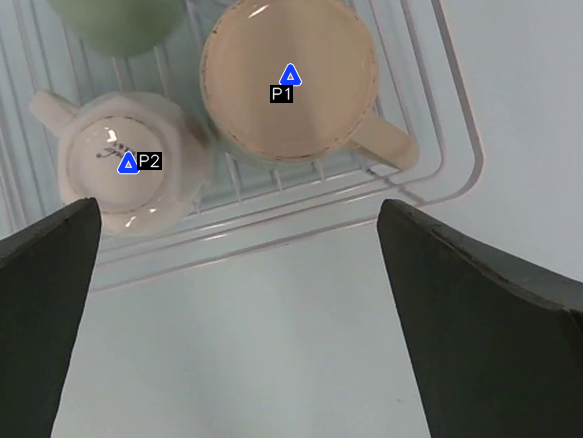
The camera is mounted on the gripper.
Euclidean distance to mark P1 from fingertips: 8.0 centimeters
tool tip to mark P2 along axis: 5.8 centimeters
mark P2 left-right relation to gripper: left
